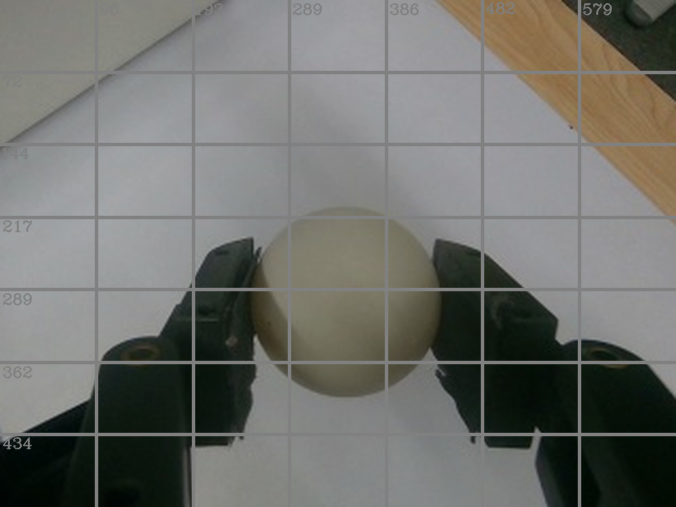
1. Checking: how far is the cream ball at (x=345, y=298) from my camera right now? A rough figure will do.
Roughly 3 inches
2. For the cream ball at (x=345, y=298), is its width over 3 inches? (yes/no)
No
